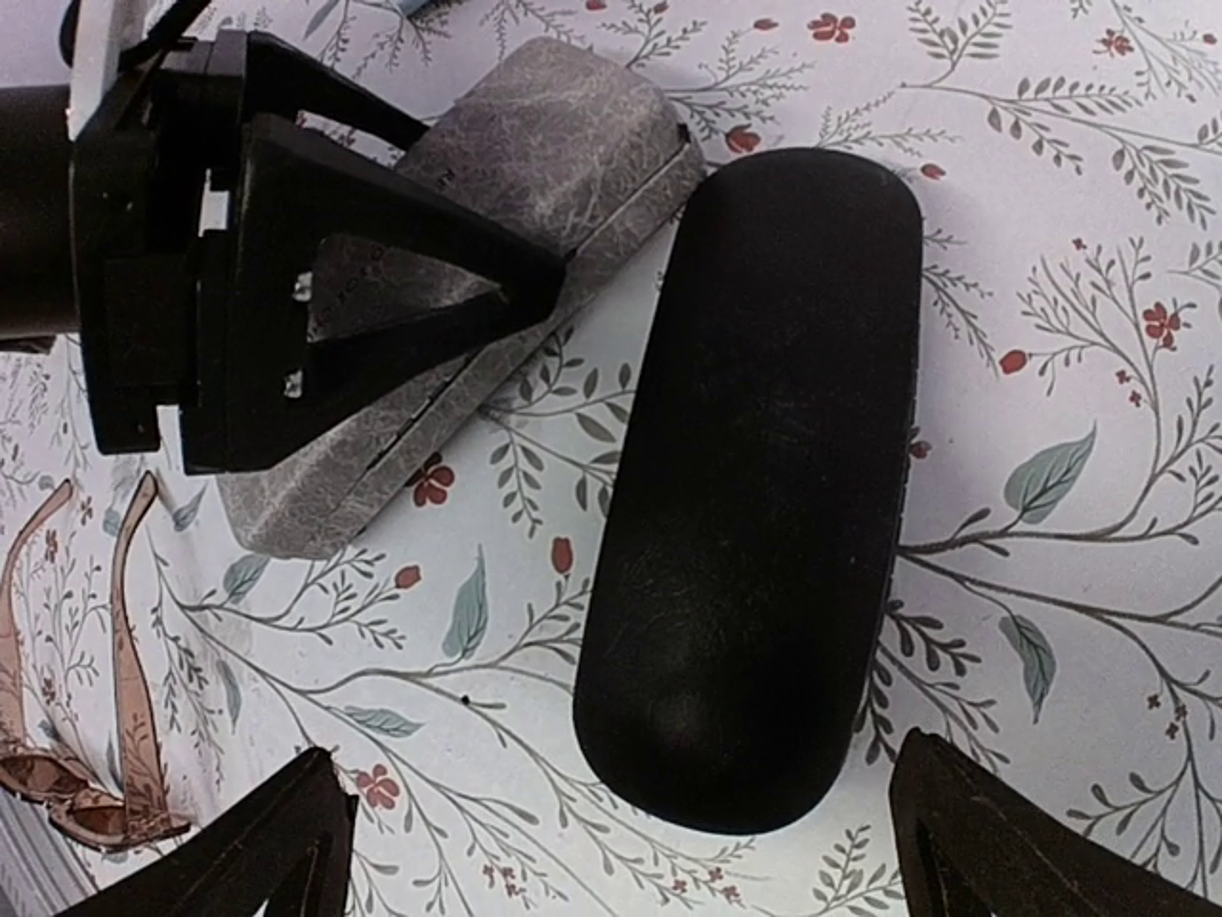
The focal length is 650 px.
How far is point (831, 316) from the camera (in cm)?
12.4
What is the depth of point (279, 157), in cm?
8.3
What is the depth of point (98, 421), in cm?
9.7
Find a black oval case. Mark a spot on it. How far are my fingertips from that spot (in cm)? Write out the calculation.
Where the fingertips would meet: pixel (622, 788), depth ≈ 9.3 cm
Black oval case: pixel (749, 553), depth ≈ 11.9 cm
Forward = object depth − fingertip depth = 11.9 − 9.3 = 2.6 cm
Right of the fingertips ≈ 2.4 cm
Down from the fingertips ≈ -3.4 cm
Total distance = √(forward² + right² + down²) = √(2.6² + 2.4² + (-3.4)²) = 4.9 cm
